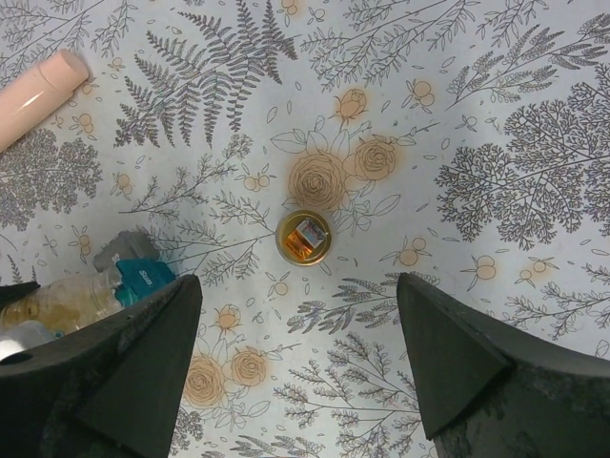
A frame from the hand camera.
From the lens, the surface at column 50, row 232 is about 33.6 centimetres away.
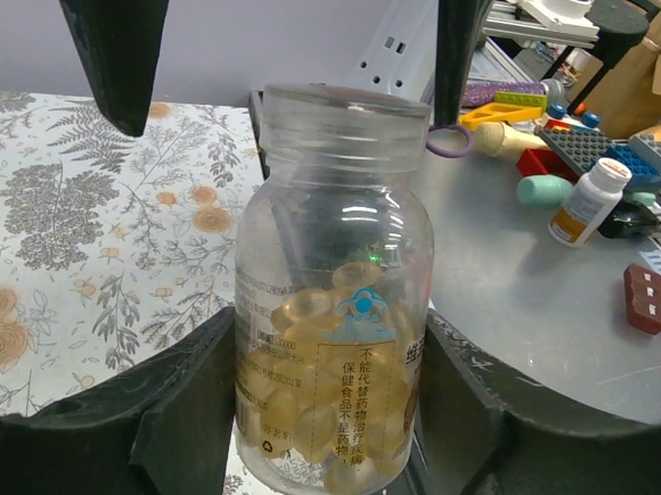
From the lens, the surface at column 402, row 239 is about 11.0 centimetres away.
